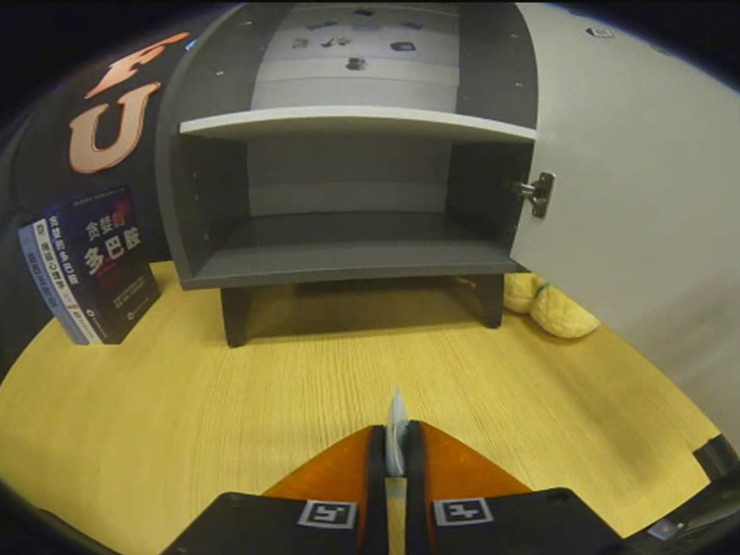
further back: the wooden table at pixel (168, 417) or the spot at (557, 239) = the spot at (557, 239)
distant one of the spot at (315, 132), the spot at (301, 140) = the spot at (301, 140)
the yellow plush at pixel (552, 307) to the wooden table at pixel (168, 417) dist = 52 centimeters
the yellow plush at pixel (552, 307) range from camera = 41 centimeters
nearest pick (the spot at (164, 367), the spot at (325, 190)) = the spot at (164, 367)
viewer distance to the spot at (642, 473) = 19 centimeters
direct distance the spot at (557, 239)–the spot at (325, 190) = 49 centimeters
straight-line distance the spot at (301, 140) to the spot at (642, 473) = 80 centimeters
